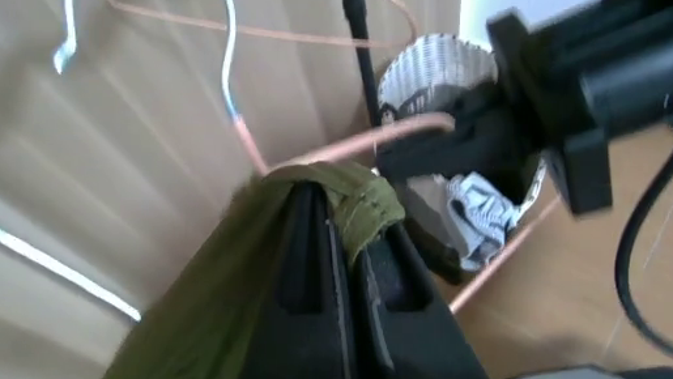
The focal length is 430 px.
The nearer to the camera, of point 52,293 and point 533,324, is point 52,293.
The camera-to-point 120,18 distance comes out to 60.2 centimetres.
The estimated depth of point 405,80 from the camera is 113.7 centimetres.
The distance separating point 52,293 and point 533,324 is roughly 106.7 centimetres.
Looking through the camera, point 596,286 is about 112.0 centimetres away.
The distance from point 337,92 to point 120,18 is 57.7 centimetres.
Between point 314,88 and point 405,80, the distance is 26.9 centimetres.
